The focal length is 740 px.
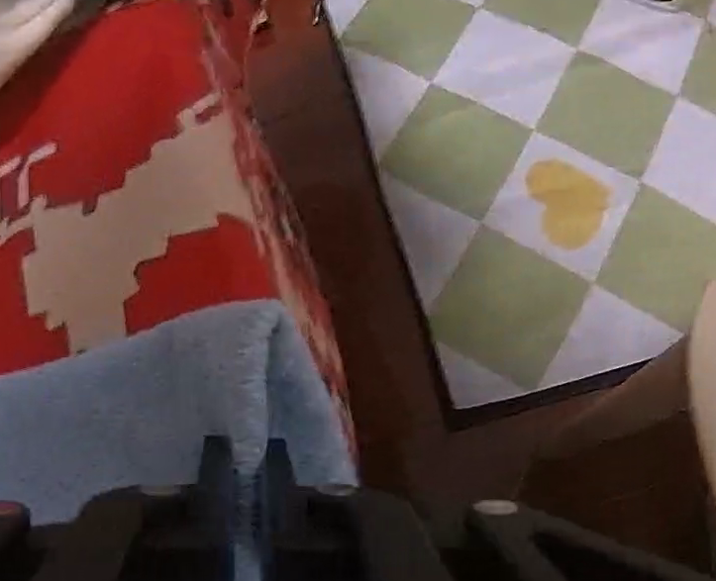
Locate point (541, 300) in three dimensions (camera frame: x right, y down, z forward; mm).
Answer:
(175, 9, 689)

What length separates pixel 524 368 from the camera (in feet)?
2.188

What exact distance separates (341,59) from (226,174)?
2.089 feet

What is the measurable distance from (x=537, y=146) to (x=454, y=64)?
0.453 ft

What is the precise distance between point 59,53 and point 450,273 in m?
0.505

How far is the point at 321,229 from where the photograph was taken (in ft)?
2.446

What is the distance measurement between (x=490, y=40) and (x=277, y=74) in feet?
0.819

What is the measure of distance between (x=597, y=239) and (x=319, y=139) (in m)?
0.311

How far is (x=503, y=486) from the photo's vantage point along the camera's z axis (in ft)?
2.074

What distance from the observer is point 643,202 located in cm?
71.2

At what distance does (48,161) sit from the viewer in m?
0.238

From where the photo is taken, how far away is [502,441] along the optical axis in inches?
25.43

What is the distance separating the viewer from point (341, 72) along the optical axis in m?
0.811

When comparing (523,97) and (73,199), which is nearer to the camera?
(73,199)

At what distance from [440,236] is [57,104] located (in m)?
0.516

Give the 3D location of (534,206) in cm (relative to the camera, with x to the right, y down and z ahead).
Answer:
(17.8, -8.4, 72.4)

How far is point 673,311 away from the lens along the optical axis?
667mm

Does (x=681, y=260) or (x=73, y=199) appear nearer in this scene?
(x=73, y=199)

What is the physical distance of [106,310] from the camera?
0.214 metres

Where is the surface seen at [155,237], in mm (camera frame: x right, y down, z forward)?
(-62, -17, 219)
